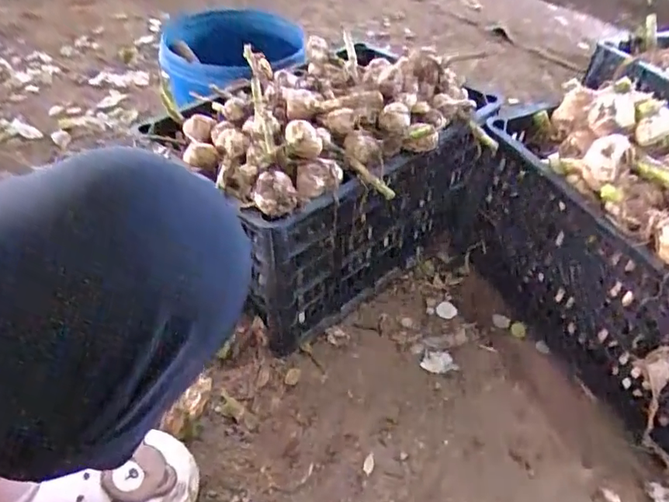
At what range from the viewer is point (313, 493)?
570mm

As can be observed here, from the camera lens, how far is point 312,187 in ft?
1.86

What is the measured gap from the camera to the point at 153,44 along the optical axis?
140.5 centimetres

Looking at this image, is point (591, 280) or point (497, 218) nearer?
point (591, 280)

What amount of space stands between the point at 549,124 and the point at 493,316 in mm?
285

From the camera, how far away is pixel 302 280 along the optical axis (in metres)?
0.64

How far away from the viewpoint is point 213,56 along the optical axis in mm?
1074

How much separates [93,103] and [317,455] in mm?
979

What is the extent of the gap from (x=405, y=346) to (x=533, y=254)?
0.22m

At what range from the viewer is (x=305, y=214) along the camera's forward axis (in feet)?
1.83

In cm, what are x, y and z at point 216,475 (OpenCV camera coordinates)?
(-13.4, 25.4, 58.3)

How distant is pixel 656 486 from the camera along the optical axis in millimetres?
585

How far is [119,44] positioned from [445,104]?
1.13 metres

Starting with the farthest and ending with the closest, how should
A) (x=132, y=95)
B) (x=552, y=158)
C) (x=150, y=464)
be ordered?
1. (x=132, y=95)
2. (x=552, y=158)
3. (x=150, y=464)

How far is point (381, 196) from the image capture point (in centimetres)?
61.1

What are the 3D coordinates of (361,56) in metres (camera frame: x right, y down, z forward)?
(0.043, -0.313, 0.829)

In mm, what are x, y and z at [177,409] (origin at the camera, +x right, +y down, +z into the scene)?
(-188, 189, 615)

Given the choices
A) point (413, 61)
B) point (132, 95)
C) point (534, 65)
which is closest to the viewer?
point (413, 61)

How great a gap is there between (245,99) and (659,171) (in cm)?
50.8

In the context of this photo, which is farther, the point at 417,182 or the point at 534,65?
the point at 534,65

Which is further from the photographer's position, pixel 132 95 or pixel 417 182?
pixel 132 95

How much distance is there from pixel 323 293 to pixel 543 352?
1.075ft

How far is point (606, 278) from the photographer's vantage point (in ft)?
2.03
